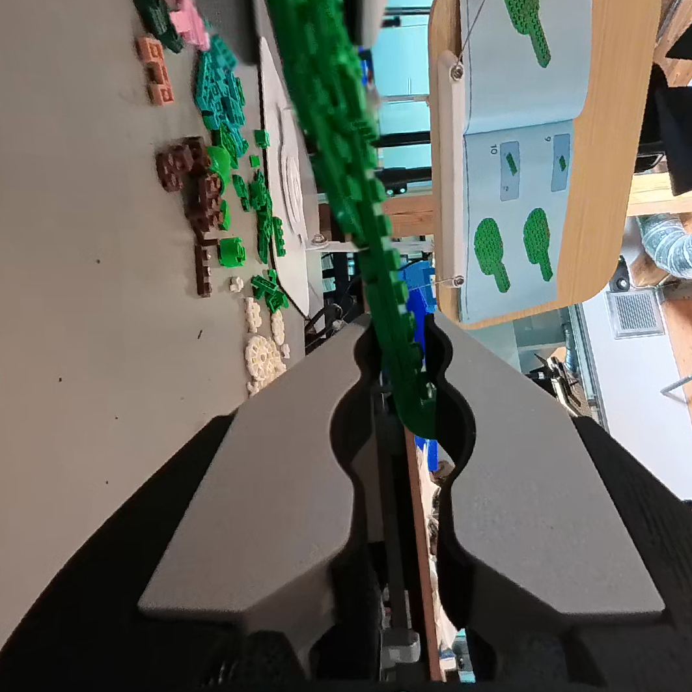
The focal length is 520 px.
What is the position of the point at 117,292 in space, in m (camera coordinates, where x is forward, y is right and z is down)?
(0.184, -0.073, -0.017)

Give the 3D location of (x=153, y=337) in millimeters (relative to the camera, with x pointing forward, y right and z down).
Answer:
(208, -70, -3)

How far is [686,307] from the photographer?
394.8 cm

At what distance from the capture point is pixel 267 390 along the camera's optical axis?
0.10m

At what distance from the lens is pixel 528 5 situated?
437 mm

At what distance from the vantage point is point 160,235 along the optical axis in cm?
22.5

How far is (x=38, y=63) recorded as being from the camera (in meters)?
0.16

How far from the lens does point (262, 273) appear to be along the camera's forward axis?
0.40m

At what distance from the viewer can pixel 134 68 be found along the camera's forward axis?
21.7cm

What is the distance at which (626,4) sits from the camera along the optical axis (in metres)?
0.46

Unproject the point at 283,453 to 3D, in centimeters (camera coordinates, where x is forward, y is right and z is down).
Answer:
(8.9, -1.0, 1.8)

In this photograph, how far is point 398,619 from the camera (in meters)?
1.61
